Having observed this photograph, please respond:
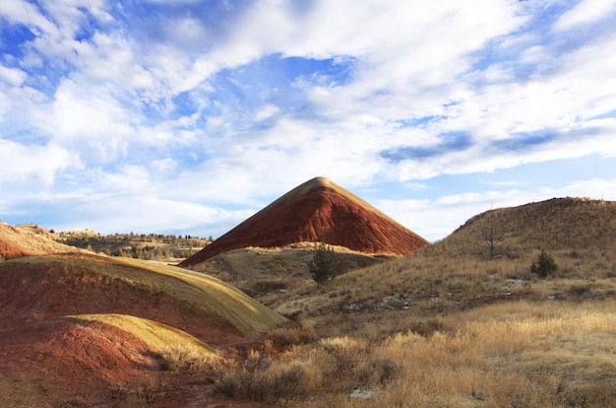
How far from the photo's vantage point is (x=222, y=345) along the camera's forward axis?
1457 centimetres

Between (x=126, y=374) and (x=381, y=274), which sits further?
(x=381, y=274)

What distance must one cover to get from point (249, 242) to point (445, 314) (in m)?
48.4

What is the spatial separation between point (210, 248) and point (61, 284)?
5466 centimetres

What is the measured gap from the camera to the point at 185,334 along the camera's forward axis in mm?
13664

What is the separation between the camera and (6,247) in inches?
901

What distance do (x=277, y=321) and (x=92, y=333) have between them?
11283 mm

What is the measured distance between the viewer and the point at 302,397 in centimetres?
852

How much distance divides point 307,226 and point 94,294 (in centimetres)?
5015

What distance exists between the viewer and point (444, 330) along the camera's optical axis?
15172mm

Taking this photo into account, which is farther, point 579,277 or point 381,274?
point 381,274

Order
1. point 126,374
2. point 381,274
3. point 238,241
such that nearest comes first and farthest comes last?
1. point 126,374
2. point 381,274
3. point 238,241

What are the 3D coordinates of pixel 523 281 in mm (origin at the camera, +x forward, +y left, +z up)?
(26859, -13258, -4741)

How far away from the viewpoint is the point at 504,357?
421 inches

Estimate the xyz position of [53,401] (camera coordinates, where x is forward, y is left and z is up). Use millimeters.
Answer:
(7867, 4573, -3547)

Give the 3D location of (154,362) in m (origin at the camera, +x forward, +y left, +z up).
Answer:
(10.91, 3.82, -3.94)

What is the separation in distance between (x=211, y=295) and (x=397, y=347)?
9394mm

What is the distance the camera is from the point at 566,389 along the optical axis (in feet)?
25.3

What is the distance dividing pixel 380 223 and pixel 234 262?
33.9 metres

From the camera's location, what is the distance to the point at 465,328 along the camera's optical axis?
14703 millimetres

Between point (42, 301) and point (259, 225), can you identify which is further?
point (259, 225)

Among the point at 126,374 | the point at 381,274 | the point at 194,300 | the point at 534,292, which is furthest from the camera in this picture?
the point at 381,274

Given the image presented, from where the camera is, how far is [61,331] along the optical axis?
34.7ft
